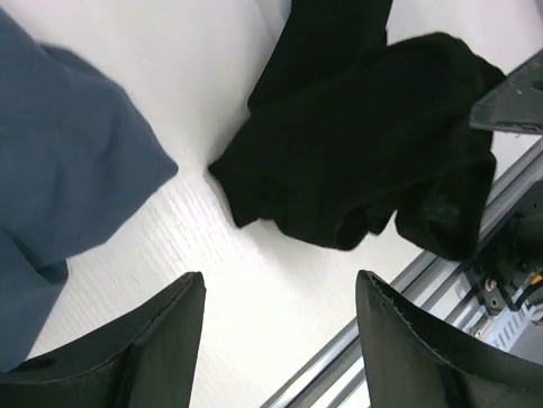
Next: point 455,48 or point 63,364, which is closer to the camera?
Point 63,364.

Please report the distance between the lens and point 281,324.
The camera is 33.0 cm from point 281,324.

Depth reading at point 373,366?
The camera is 11.9 cm from point 373,366.

